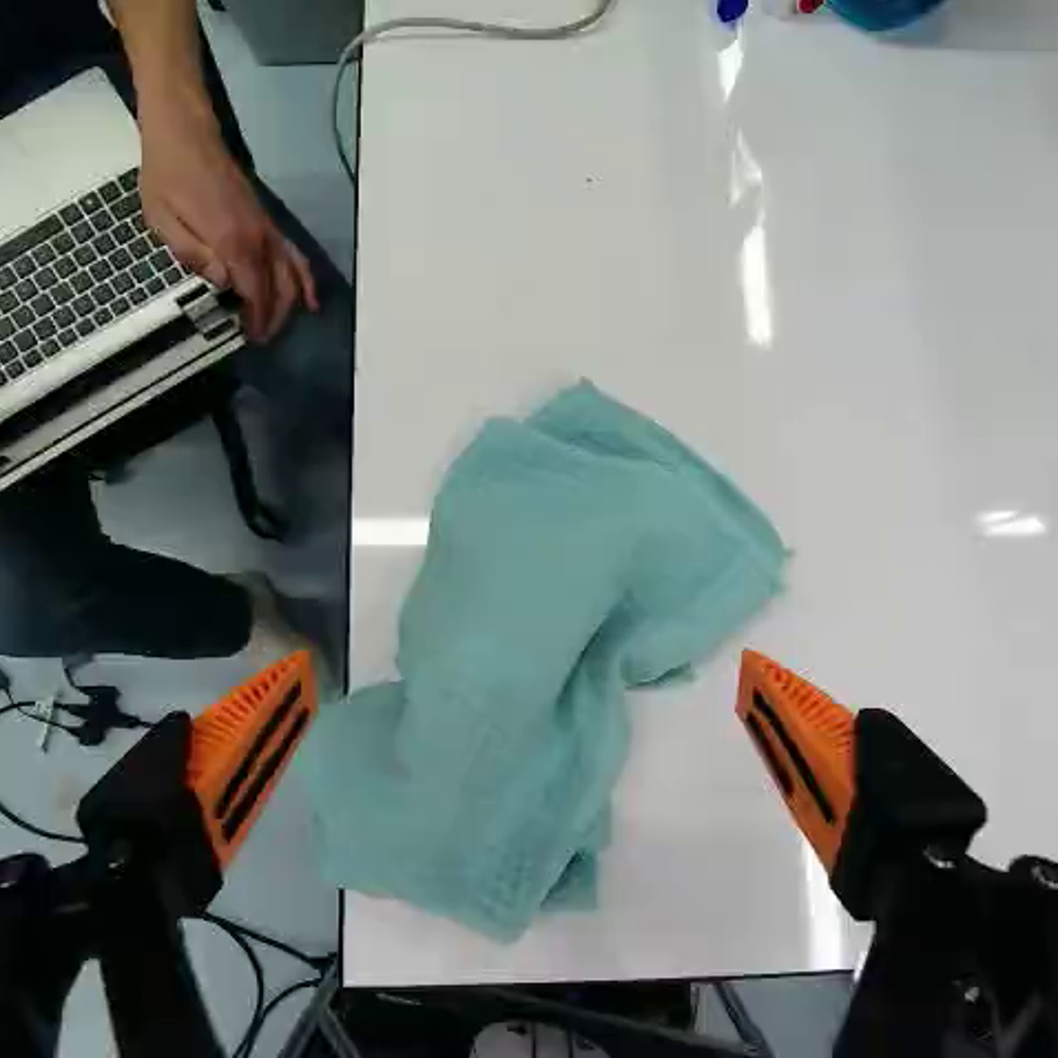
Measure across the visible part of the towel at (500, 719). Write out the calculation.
True size: about 24.1 cm
Edge pixels: (395, 896), (670, 436)
Size in pixels = sqrt((670 - 395)^2 + (896 - 436)^2) = 536 px
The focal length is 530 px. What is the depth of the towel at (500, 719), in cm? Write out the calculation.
Distance = focal length * true size / size in pixels = 530 * 24.1 / 536 = 23.8 cm
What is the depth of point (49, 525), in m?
0.475
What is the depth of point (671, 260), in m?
0.297
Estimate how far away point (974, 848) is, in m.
0.234
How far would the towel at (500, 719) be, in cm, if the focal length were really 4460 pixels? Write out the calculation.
Distance = focal length * true size / size in pixels = 4460 * 24.1 / 536 = 200.5 cm
